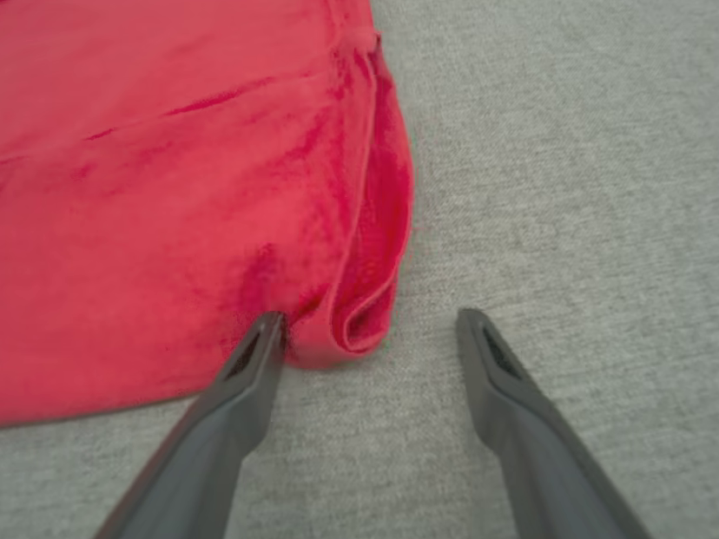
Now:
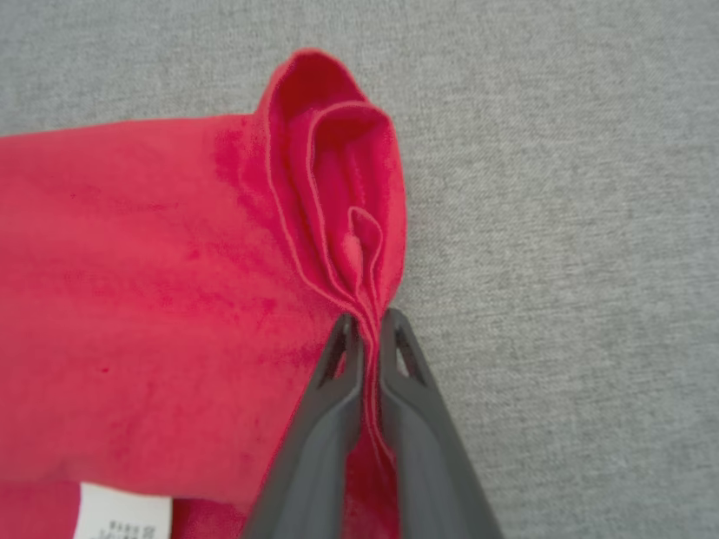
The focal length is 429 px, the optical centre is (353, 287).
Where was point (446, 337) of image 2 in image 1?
[596, 396]
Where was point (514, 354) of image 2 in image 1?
[679, 409]
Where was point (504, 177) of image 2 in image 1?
[616, 220]
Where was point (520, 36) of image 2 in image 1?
[594, 90]
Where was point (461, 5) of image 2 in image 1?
[529, 67]
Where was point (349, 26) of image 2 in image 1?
[423, 91]
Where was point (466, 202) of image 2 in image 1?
[584, 247]
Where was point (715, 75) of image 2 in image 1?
out of view
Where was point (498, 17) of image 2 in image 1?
[568, 75]
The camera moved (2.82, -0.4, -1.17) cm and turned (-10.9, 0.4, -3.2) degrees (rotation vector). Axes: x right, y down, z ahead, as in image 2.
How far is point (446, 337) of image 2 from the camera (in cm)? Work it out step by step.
Match in image 1: (596, 396)
Lens distortion: small
Without the rotation = (596, 396) rotated by (10.9, -0.4, 3.2) degrees = (580, 325)
Parallax in x = 580 - 446 = 134 px
Pixels from centre = 580 - 353 = 227 px
Depth = (focal length · move right - pixels from centre · move ahead) / parallax = (429 · 2.82 - 227 · (-1.17)) / 134 = (1209.78 - (-265.59)) / 134 = 1475.37 / 134 = 11.0 cm
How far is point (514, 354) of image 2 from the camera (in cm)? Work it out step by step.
Match in image 1: (679, 409)
Lens distortion: small
Without the rotation = (679, 409) rotated by (10.9, -0.4, 3.2) degrees = (657, 341)
Parallax in x = 657 - 514 = 143 px
Pixels from centre = 657 - 353 = 304 px
Depth = (focal length · move right - pixels from centre · move ahead) / parallax = (429 · 2.82 - 304 · (-1.17)) / 143 = (1209.78 - (-355.68)) / 143 = 1565.46 / 143 = 10.9 cm
